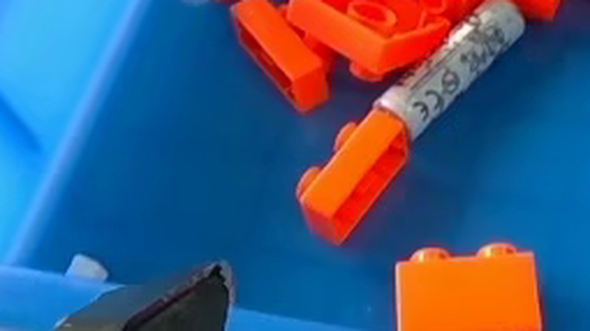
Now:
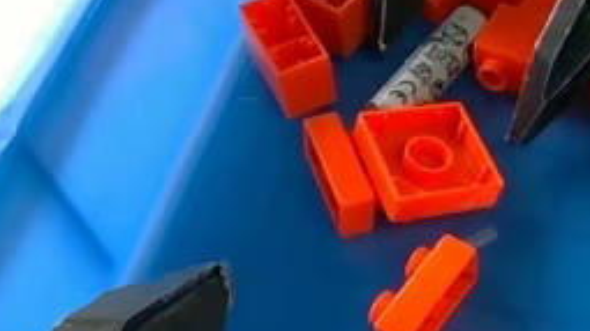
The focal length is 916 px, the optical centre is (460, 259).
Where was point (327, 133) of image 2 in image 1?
[256, 12]
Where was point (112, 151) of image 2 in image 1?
[31, 28]
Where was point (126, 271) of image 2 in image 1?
[56, 156]
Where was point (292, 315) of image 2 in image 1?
[222, 195]
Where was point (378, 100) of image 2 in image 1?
out of view
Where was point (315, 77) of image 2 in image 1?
out of view
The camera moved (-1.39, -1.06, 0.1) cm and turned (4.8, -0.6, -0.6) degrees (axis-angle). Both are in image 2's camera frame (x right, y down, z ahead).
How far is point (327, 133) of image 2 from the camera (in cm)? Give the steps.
Same point in image 1: (256, 12)
Lens distortion: small
Without the rotation = (256, 12) rotated by (-4.8, 0.6, 0.6) degrees = (272, 91)
Shift in x = 272 - 327 = -55 px
Pixels from centre = 272 - 460 = -188 px
Depth = (focal length * move right - pixels from centre * move ahead) / shift = (916 * (-1.39) - (-188) * 0.1) / (-55) = (-1273.24 - (-18.8)) / (-55) = -1254.44 / (-55) = 22.8 cm
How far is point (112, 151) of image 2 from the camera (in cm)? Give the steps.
Same point in image 1: (31, 28)
Lens distortion: small
Without the rotation = (31, 28) rotated by (-4.8, 0.6, 0.6) degrees = (52, 105)
Shift in x = 52 - 112 = -60 px
Pixels from centre = 52 - 460 = -408 px
Depth = (focal length * move right - pixels from centre * move ahead) / shift = (916 * (-1.39) - (-408) * 0.1) / (-60) = (-1273.24 - (-40.8)) / (-60) = -1232.44 / (-60) = 20.5 cm
